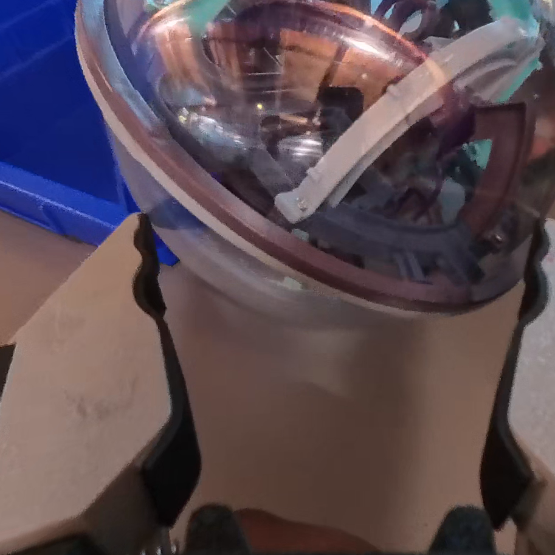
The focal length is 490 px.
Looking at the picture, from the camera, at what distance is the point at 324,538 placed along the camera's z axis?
20.0 centimetres

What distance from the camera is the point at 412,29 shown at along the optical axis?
0.106 m

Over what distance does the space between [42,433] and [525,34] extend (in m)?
0.127

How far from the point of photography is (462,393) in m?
0.225

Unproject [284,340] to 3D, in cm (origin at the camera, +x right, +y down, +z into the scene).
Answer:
(0.6, 3.2, 26.0)

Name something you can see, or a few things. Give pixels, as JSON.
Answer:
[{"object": "clear maze ball", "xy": [329, 62]}]

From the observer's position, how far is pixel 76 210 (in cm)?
27.2

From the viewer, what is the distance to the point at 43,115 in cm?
40.9

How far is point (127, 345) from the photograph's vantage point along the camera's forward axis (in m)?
0.090

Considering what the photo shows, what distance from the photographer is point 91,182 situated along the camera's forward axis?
0.367 metres

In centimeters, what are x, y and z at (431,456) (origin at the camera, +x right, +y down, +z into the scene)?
(6.9, 7.8, 21.1)

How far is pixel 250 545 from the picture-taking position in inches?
7.99
